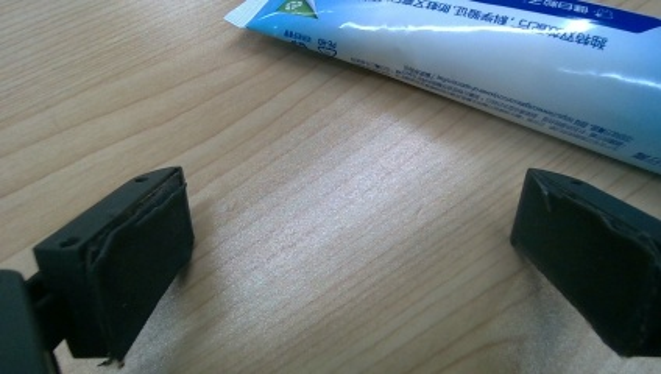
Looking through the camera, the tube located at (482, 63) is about 98 millimeters away.
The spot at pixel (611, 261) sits 63 millimeters from the camera.
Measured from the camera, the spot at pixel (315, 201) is 104 millimeters away.
